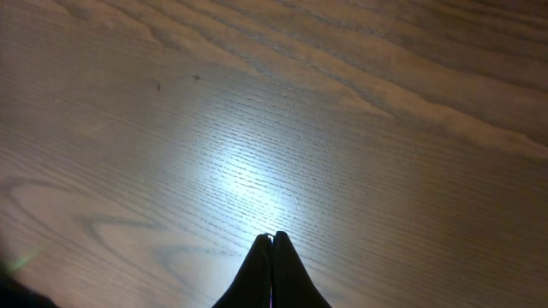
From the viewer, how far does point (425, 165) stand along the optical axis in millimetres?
218

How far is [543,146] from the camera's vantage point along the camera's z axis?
0.646 feet

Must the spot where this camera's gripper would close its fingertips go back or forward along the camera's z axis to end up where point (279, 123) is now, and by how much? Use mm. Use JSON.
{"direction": "forward", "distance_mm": 137}

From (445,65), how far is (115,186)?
31.9 centimetres

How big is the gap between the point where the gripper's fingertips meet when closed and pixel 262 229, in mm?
179

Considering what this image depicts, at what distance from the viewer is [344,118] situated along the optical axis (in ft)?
0.721

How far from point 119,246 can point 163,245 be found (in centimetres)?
5.9

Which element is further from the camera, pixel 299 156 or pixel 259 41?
pixel 299 156

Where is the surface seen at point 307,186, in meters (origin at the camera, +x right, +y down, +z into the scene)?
(0.032, 0.030, 0.245)

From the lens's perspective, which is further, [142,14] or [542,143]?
[142,14]

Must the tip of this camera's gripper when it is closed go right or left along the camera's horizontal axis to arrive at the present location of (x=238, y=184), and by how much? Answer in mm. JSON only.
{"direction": "left", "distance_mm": 30}

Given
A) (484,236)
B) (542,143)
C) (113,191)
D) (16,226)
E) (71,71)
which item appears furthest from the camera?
(16,226)

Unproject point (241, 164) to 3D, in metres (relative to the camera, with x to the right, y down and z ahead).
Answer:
(-0.027, 0.011, 0.251)

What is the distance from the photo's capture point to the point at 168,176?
0.895 ft

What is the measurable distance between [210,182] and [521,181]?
253 millimetres

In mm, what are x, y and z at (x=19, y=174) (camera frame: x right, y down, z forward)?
(-289, 24, 315)

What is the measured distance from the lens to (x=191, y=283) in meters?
0.312

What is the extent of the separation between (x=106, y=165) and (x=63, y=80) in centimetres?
9.0

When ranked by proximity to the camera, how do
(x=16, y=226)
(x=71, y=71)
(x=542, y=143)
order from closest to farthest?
(x=542, y=143)
(x=71, y=71)
(x=16, y=226)

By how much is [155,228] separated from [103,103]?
0.454 feet

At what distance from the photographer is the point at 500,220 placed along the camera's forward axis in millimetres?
219

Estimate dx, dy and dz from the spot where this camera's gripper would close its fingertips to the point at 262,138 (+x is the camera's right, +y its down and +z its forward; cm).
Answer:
(-0.8, -4.7, 14.5)

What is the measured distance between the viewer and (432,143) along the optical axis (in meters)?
0.212

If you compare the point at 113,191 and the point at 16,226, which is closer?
the point at 113,191

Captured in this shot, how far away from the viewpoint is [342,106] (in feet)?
0.713

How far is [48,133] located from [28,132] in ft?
0.084

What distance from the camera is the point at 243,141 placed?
0.244m
